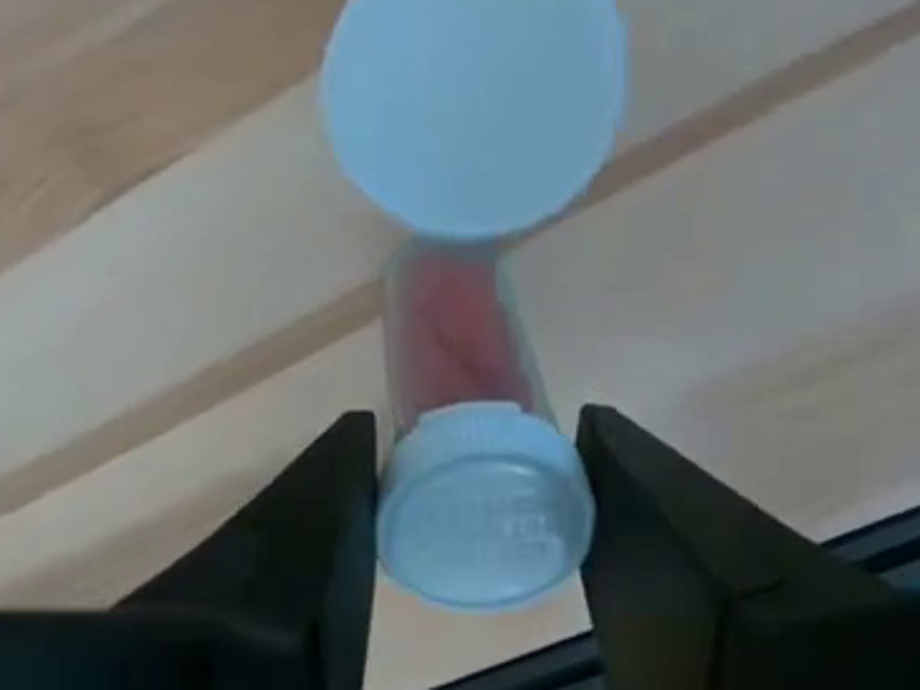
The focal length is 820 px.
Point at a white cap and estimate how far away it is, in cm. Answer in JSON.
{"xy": [471, 84], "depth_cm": 6.6}
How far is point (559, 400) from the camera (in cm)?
16.1
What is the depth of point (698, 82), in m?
0.128
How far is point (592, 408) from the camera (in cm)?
11.1
